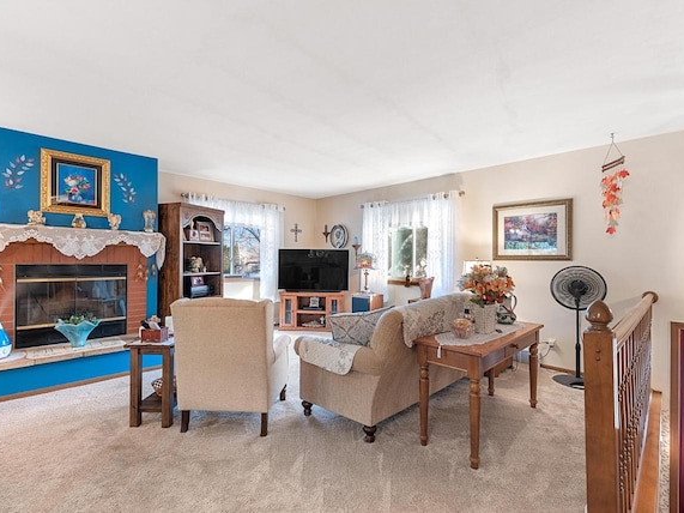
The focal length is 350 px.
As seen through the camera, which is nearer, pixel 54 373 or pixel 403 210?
pixel 54 373

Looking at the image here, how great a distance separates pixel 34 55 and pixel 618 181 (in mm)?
4741

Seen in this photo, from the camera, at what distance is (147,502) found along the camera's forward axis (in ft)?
5.80

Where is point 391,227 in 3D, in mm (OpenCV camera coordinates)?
(747, -450, 5433)

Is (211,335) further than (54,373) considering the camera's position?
No

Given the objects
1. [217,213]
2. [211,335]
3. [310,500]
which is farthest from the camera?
[217,213]

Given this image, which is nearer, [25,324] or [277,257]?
[25,324]

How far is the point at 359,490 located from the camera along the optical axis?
74.4 inches

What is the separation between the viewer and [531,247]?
4.07 m

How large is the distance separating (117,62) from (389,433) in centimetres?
294

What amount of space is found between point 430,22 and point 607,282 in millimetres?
3228

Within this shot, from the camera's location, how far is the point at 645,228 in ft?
11.1

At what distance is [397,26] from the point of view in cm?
175

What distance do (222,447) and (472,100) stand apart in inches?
116

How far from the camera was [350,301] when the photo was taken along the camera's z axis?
606 cm

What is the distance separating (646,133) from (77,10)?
171 inches

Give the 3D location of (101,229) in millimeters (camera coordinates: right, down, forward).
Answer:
(-2552, -286, 3684)

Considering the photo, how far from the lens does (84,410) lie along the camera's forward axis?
2810 mm

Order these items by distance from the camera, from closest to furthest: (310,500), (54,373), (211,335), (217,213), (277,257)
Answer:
(310,500), (211,335), (54,373), (217,213), (277,257)

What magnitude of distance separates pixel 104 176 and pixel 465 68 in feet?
12.1

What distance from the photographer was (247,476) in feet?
6.54

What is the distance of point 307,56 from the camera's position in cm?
201

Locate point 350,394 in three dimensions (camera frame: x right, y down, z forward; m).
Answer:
(0.06, 0.95, 2.43)
